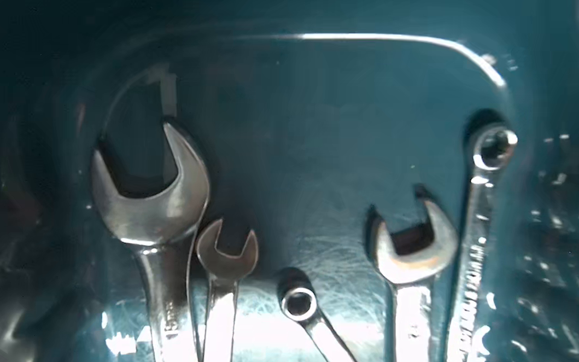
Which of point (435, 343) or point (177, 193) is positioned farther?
point (435, 343)

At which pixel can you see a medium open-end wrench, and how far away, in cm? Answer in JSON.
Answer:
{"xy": [414, 270], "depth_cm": 12.3}

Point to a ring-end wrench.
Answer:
(299,302)

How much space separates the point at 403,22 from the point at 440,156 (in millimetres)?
39

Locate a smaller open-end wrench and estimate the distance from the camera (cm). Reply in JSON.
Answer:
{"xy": [226, 267], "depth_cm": 11.3}

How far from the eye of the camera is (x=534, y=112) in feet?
0.387

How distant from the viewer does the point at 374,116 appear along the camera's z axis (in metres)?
0.116

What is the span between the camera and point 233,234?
115 millimetres

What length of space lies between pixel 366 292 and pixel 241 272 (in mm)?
43

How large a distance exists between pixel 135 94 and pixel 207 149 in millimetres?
25

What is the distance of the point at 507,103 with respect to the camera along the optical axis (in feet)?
0.391

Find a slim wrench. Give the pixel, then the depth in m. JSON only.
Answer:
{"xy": [493, 146], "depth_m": 0.122}

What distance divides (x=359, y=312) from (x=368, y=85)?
70 millimetres

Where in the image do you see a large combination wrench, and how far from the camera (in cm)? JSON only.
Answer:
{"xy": [152, 221], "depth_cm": 10.6}

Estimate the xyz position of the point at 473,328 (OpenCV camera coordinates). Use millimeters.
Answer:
(63, 49, 132)

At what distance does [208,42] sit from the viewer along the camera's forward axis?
0.104 m

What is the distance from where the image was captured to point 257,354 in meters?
0.124

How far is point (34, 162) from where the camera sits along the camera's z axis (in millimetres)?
87

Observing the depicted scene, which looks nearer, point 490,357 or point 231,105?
point 231,105

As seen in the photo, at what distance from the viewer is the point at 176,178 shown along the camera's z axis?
107 mm

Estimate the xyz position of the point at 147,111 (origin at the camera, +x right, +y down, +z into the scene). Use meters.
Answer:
(-0.041, -0.019, 0.105)
